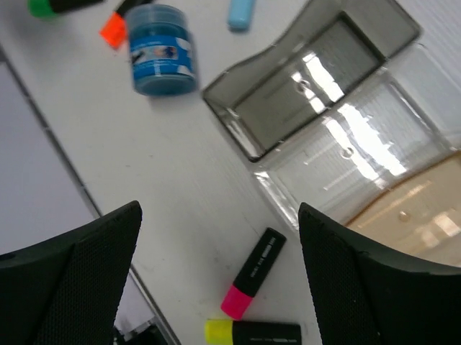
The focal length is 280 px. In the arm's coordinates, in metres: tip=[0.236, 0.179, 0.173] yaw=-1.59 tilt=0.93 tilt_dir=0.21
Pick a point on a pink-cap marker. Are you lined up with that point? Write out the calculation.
Pink-cap marker: at (250, 278)
Spot straight below the gripper: (266, 193)
Gap right in the image ≈ -0.015 m
Gap up in the image ≈ -0.089 m
Image right, in the arm's axes = (cos(yaw), sin(yaw)) = (cos(-1.59), sin(-1.59)) = (-0.019, -1.000)
Image up, in the arm's axes = (-sin(yaw), cos(yaw)) = (1.000, -0.019)
Move = gap right × image right + gap up × image up = -0.015 × (-0.019, -1.000) + (-0.089) × (1.000, -0.019) = (-0.089, 0.017) m
New position = tip + move = (0.236, 0.179) + (-0.089, 0.017) = (0.147, 0.196) m
Distance to move = √((-0.089)² + 0.017²) = 0.091 m
Lined up (within 0.02 m)? 0.091 ≥ 0.02, so no
